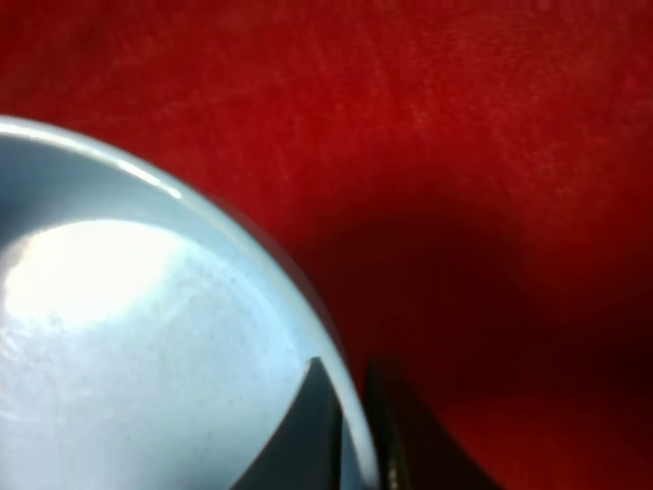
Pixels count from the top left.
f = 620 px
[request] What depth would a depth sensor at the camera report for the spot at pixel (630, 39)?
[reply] about 0.246 meters
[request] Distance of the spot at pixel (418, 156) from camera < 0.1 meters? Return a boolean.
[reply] false
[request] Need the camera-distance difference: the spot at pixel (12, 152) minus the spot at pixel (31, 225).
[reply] about -0.027 meters
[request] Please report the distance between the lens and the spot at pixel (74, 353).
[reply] about 0.138 meters
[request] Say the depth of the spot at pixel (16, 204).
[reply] about 0.125 meters
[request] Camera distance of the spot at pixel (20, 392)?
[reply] about 0.137 meters
